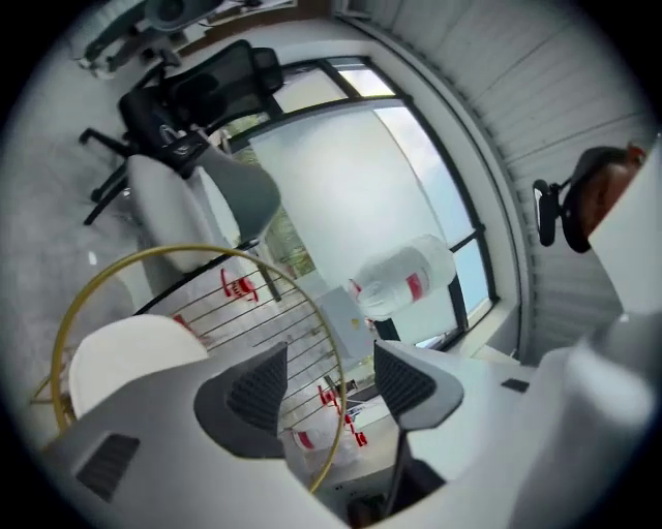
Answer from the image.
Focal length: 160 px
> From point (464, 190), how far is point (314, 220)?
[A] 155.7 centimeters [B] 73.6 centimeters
[A]
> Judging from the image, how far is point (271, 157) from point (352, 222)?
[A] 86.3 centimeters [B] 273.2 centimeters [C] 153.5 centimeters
[A]
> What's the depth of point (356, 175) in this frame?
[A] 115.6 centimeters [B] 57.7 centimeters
[A]
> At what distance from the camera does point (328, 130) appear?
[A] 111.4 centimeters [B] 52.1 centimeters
[A]
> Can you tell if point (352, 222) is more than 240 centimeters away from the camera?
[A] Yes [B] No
[B]
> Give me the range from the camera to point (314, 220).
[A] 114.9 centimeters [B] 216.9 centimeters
[A]
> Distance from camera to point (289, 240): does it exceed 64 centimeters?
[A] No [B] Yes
[B]
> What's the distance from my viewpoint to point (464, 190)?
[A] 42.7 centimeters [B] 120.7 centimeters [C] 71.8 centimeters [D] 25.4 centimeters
[B]
